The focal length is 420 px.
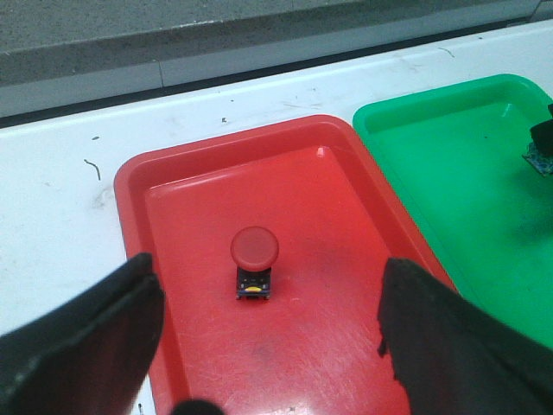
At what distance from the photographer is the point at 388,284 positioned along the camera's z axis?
107mm

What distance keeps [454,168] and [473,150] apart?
4.0 cm

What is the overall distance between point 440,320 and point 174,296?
326 millimetres

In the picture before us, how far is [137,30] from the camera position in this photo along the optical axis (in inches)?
17.71

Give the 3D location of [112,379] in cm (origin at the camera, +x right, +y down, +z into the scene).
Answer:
(-3.2, 3.8, 8.4)

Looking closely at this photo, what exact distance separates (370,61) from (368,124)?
0.483ft

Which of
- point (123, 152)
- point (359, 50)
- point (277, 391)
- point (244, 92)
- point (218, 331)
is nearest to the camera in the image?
point (277, 391)

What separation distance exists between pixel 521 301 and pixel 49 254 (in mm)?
440

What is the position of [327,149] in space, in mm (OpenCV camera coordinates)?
(59, -45, 491)

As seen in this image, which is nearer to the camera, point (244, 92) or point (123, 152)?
point (123, 152)

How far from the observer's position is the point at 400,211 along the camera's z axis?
1.355 ft

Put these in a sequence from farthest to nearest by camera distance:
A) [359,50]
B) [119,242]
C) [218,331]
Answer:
[359,50], [119,242], [218,331]

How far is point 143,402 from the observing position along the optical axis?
1.071 feet

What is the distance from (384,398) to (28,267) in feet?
1.083

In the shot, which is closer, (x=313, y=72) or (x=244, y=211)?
(x=244, y=211)

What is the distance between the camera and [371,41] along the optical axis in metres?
0.595

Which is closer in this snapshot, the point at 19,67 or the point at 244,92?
the point at 19,67

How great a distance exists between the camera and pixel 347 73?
58.4 centimetres

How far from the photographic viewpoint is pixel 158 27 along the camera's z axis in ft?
1.497

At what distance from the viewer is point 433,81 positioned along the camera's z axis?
0.583 metres

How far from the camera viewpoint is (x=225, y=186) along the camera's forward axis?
1.490ft

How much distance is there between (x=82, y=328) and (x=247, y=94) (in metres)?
0.495

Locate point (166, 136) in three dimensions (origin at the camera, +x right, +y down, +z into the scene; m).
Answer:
(-0.130, -0.061, 0.496)
